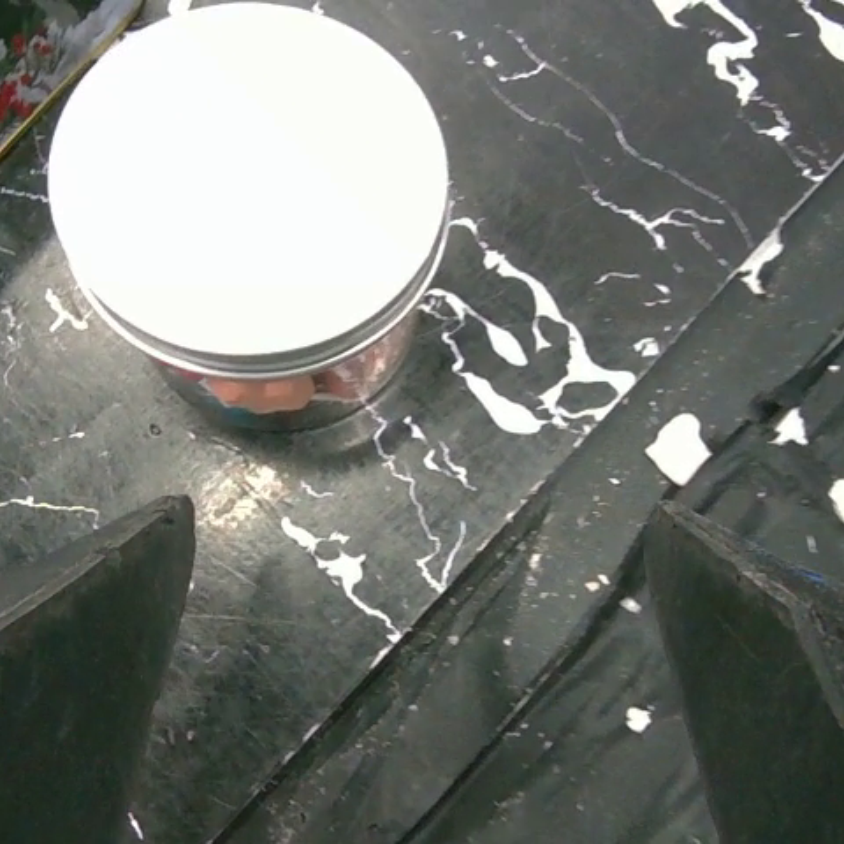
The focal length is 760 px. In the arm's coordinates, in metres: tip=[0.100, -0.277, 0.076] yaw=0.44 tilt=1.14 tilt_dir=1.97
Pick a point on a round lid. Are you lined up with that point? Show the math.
Round lid: at (248, 159)
Where the gripper would land if lowered vertically: (402, 551)
Offset right in the picture ≈ -0.036 m
Offset up in the picture ≈ 0.073 m
Picture right, in the arm's axes = (cos(yaw), sin(yaw)) = (cos(0.44), sin(0.44)) = (0.905, 0.426)
Picture up, in the arm's axes = (-sin(yaw), cos(yaw)) = (-0.426, 0.905)
Move = offset right × picture right + offset up × picture up = -0.036 × (0.905, 0.426) + 0.073 × (-0.426, 0.905) = (-0.064, 0.051) m
Target = tip + move = (0.100, -0.277) + (-0.064, 0.051) = (0.036, -0.226) m
Length of the move = √((-0.064)² + 0.051²) = 0.082 m
Lined up (within 0.02 m)? 0.082 ≥ 0.02, so no
